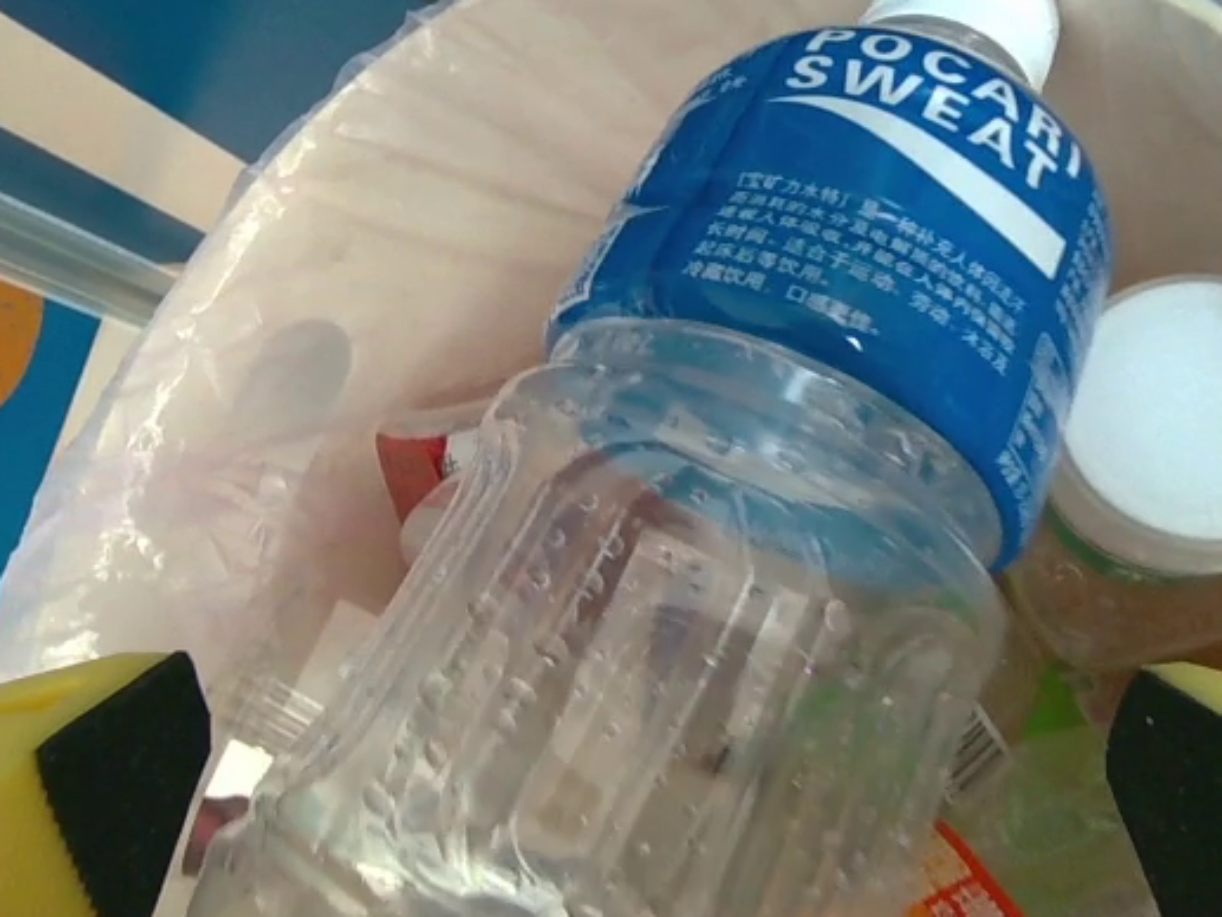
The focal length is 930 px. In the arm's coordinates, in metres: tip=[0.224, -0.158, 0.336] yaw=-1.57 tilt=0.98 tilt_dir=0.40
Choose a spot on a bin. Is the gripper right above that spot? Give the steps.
Bin: pixel (367, 187)
Spot straight below the gripper: (833, 728)
Offset right in the image ≈ -0.108 m
Offset up in the image ≈ 0.125 m
Image right, in the arm's axes = (cos(yaw), sin(yaw)) = (cos(-1.57), sin(-1.57)) = (0.001, -1.000)
Image up, in the arm's axes = (-sin(yaw), cos(yaw)) = (1.000, 0.001)
Move = offset right × image right + offset up × image up = -0.108 × (0.001, -1.000) + 0.125 × (1.000, 0.001) = (0.125, 0.108) m
New position = tip + move = (0.224, -0.158) + (0.125, 0.108) = (0.349, -0.050) m
Distance to move = √(0.125² + 0.108²) = 0.165 m
Lined up (within 0.02 m)? 0.165 ≥ 0.02, so no
